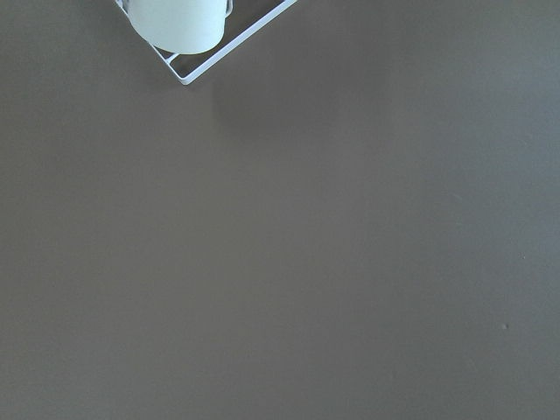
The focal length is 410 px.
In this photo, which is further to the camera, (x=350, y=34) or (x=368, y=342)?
(x=350, y=34)

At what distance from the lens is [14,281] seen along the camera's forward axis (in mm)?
360

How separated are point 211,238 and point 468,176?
244 millimetres

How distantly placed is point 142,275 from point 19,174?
144mm

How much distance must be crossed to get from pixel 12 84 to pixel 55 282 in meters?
0.187

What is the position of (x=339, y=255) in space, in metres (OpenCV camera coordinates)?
(0.054, 0.039, 0.369)

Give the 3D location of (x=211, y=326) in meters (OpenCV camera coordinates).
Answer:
(-0.061, 0.102, 0.362)

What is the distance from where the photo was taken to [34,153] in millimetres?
369

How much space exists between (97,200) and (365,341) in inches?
10.70

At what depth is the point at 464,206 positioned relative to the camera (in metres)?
0.376

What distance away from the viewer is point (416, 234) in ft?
1.221

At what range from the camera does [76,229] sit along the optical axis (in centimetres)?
36.5

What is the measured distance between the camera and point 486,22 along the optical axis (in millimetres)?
394

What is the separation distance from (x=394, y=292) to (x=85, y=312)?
275mm

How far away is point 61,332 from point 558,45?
536 mm

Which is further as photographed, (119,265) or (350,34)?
(350,34)

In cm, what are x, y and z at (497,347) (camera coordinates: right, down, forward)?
(19.4, 12.1, 36.4)

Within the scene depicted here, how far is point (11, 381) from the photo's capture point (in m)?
0.350

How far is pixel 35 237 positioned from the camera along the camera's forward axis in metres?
0.364

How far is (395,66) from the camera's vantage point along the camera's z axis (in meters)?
0.386
